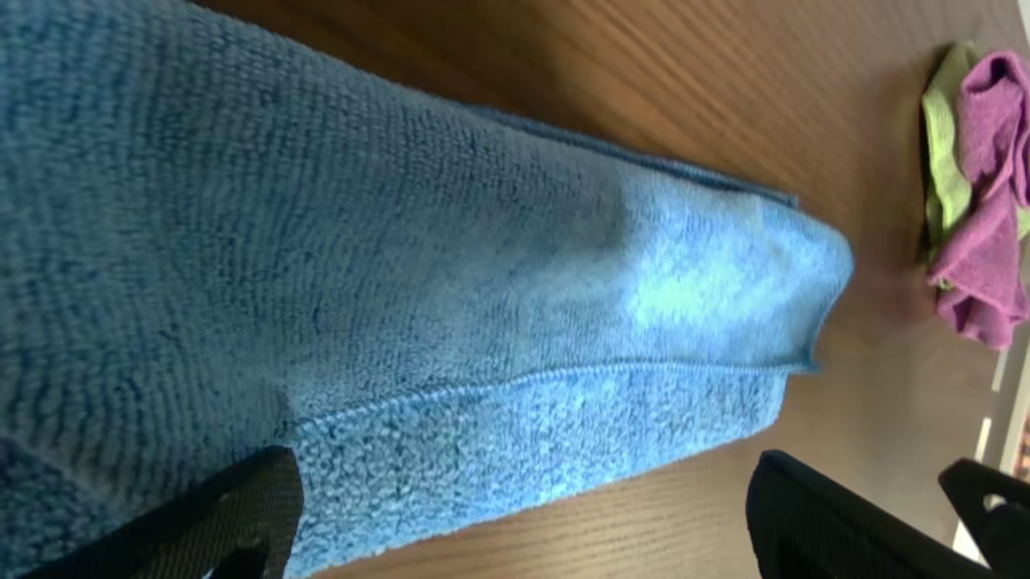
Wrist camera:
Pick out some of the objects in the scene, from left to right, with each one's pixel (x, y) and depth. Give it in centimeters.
- blue towel: [222, 240], 8.6 cm
- green cloth: [950, 197], 37.1 cm
- pink cloth: [987, 298], 40.3 cm

